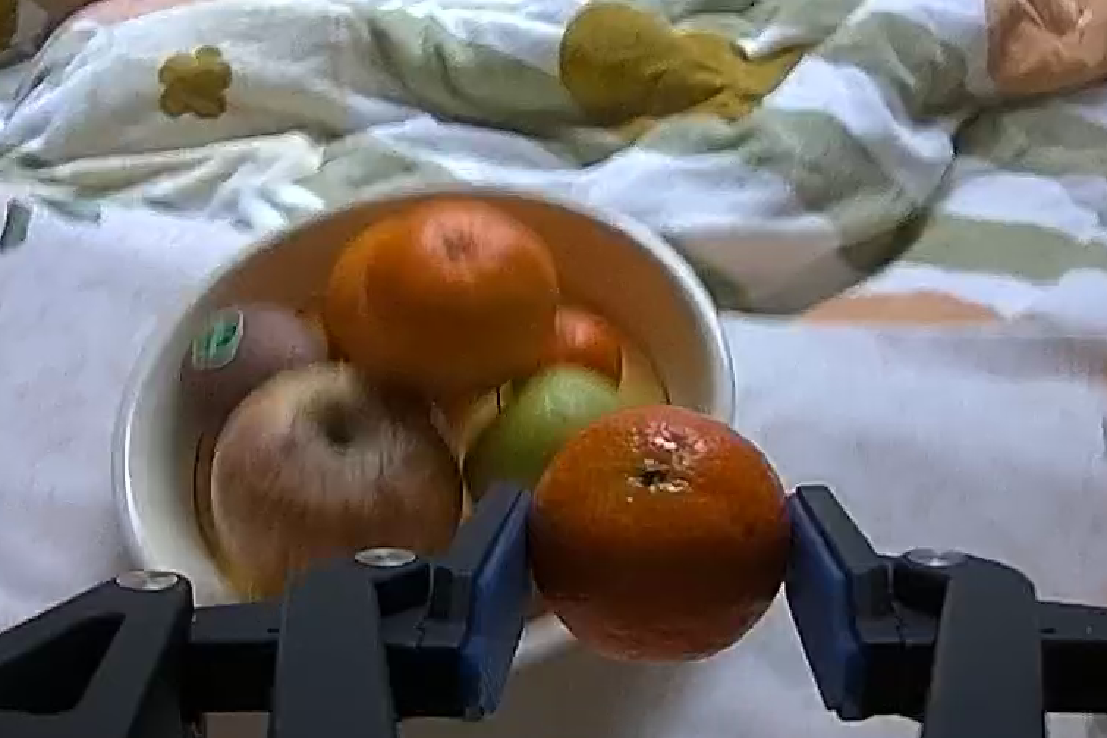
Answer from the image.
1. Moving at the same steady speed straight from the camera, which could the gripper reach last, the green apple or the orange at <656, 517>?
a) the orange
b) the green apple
b
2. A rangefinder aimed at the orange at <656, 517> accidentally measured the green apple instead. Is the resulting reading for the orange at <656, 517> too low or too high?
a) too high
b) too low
a
